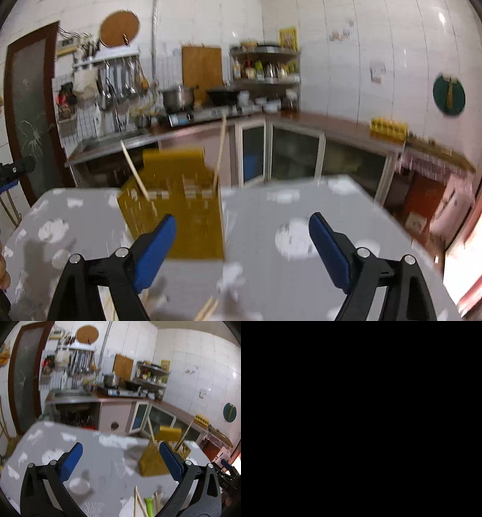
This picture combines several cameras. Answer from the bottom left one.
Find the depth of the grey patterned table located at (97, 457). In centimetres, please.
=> Depth: 31.6 cm.
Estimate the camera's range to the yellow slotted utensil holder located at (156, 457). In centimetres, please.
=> It's roughly 22.8 cm from the lens.
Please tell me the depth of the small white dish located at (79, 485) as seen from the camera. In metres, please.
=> The small white dish located at (79, 485) sits about 0.196 m away.
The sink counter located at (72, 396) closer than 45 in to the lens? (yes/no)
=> yes
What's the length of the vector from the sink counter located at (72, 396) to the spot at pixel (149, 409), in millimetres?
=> 1250 mm or so.
